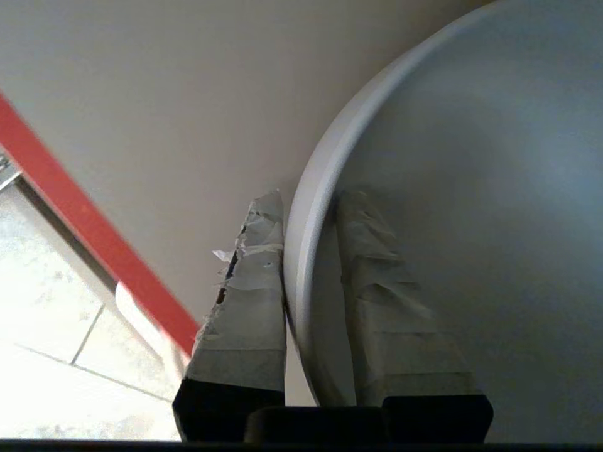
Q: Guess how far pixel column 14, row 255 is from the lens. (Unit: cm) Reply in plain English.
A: Pixel column 14, row 255 lies at roughly 52.2 centimeters from the camera.
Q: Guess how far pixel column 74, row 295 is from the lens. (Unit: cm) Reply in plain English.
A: Pixel column 74, row 295 lies at roughly 55.1 centimeters from the camera.
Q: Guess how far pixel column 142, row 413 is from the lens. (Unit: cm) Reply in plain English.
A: Pixel column 142, row 413 lies at roughly 59.8 centimeters from the camera.
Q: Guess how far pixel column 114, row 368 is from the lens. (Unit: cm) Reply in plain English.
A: Pixel column 114, row 368 lies at roughly 57.8 centimeters from the camera.
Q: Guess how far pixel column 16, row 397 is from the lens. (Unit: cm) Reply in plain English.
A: Pixel column 16, row 397 lies at roughly 53.9 centimeters from the camera.
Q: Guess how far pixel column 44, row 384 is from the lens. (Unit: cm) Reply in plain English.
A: Pixel column 44, row 384 lies at roughly 54.9 centimeters from the camera.
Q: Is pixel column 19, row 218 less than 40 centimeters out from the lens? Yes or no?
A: no
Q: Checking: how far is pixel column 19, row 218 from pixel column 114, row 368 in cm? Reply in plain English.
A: The Euclidean distance from pixel column 19, row 218 to pixel column 114, row 368 measures 24.9 centimeters.
